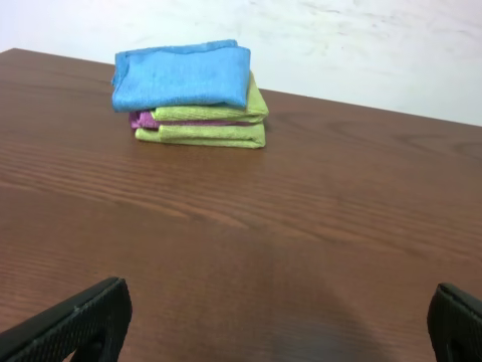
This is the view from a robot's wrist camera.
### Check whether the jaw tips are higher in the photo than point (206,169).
No.

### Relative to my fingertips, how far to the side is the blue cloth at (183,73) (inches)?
4.7 inches left.

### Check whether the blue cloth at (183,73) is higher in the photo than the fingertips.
Yes.

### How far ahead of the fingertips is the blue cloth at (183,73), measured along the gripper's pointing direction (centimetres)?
Approx. 35.6 centimetres.

